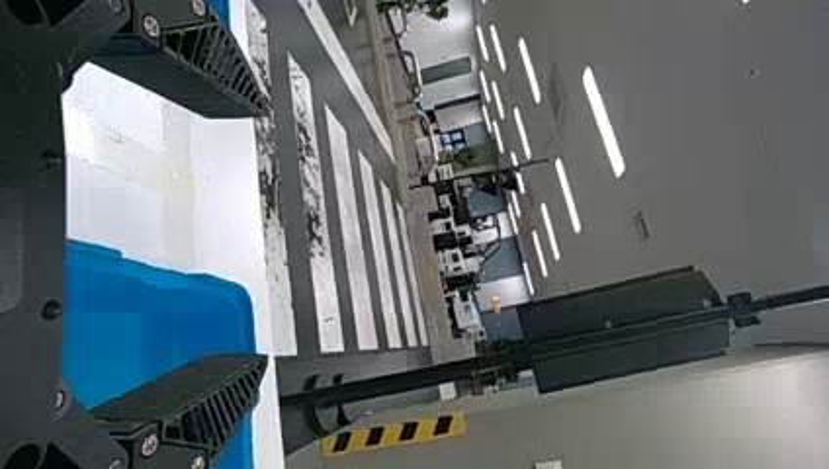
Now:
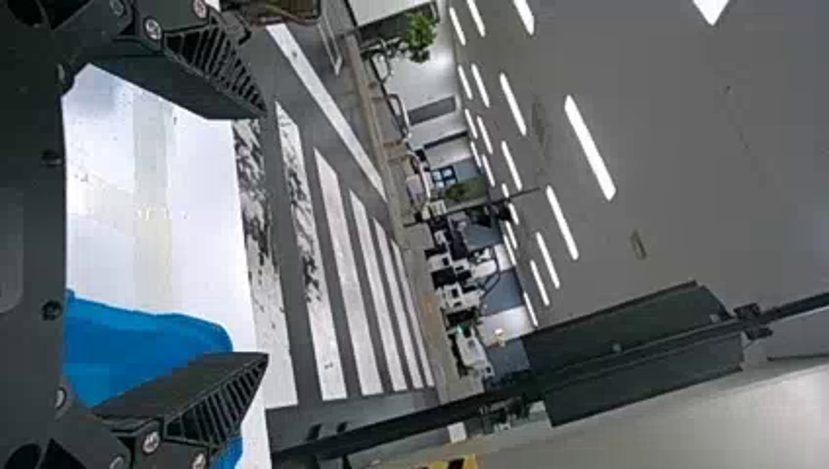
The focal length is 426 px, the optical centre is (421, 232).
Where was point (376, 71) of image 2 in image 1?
[391, 25]
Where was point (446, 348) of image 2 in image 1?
[443, 310]
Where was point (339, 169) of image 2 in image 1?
[349, 126]
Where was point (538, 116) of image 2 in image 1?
[555, 84]
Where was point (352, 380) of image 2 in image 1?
[350, 334]
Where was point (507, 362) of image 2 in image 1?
[500, 328]
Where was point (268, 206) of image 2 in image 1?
[277, 160]
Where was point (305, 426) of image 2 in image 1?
[303, 377]
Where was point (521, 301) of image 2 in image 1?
[519, 270]
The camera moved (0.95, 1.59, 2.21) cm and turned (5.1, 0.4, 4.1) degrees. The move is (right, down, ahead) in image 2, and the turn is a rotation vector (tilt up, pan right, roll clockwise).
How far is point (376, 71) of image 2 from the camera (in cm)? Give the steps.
Same point in image 1: (391, 25)
Lens distortion: small
Corrected for the turn = (391, 25) rotated by (-5.1, -0.4, -4.1) degrees = (376, 73)
Disparity in y = 73 - 71 = 2 px, too small to triangulate
Depth by eye: about 827.4 cm
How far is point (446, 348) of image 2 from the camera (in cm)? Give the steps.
Same point in image 1: (443, 310)
Lens distortion: small
Corrected for the turn = (443, 310) rotated by (-5.1, -0.4, -4.1) degrees = (447, 348)
Disparity in x = 447 - 446 = 1 px, too small to triangulate
Depth by eye: about 784.8 cm
